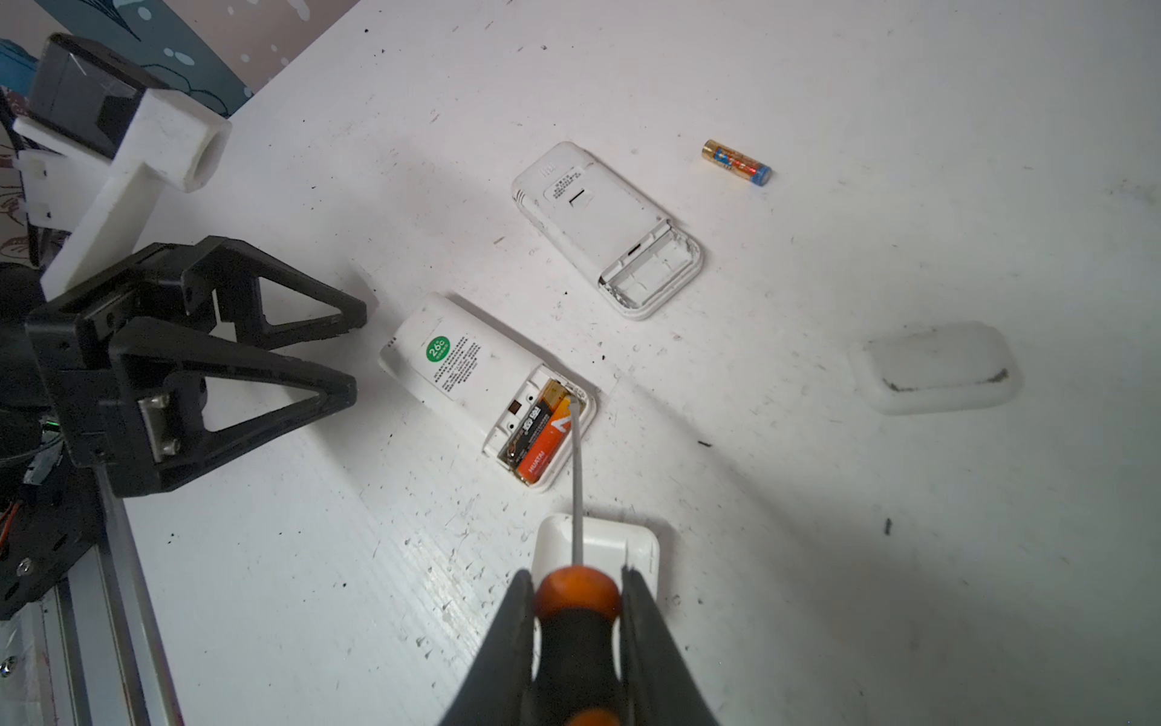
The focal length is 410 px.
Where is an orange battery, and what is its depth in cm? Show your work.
Position in the image: (534, 464)
Endpoints: (524, 480), (569, 408)
Size in the image = √((569 - 524)² + (480 - 408)²) = 85 px
Physical size ≈ 3.8 cm
Depth = focal length × physical size / size in the image = 410 × 3.8 / 85 = 18.3 cm
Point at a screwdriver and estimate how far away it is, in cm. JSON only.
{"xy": [578, 697], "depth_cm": 6.8}
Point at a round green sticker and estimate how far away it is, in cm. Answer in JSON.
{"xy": [437, 349], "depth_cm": 22.7}
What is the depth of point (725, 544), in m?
0.169
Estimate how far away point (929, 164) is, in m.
0.212
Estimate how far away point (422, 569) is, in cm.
19.9
